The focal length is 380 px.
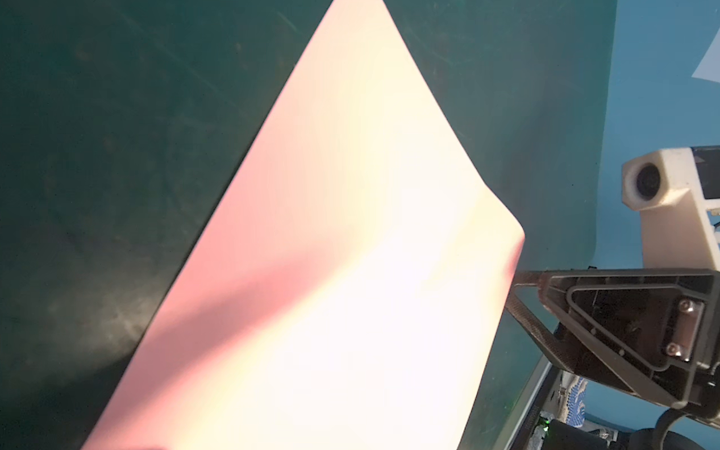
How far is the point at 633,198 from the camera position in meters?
0.23

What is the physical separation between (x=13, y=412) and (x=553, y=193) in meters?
0.35

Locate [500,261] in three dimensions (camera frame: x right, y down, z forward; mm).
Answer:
(92, 23, 247)

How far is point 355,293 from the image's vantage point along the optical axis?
138mm

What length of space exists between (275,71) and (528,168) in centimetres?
21.4

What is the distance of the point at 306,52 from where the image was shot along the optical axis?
110mm

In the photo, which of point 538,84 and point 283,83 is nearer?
point 283,83

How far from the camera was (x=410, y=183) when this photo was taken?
0.513 ft

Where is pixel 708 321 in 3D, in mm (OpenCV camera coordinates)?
(162, 42, 175)

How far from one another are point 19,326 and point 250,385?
0.06 meters

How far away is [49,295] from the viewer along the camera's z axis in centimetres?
7.1

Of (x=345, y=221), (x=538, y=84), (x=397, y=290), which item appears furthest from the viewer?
(x=538, y=84)

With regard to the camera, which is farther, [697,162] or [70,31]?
[697,162]

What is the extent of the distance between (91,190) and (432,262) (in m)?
0.14

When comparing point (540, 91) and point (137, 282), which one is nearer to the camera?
point (137, 282)

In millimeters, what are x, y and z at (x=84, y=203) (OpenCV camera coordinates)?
(-53, -4, 74)

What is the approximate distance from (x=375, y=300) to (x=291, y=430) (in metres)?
0.05

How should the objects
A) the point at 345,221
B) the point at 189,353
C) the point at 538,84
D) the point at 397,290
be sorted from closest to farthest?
1. the point at 189,353
2. the point at 345,221
3. the point at 397,290
4. the point at 538,84

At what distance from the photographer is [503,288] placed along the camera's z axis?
0.26 m

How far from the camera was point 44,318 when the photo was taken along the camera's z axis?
70 millimetres

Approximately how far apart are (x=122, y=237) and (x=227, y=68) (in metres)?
0.04

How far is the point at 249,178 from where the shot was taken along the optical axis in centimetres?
10.0

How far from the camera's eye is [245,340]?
0.10 meters
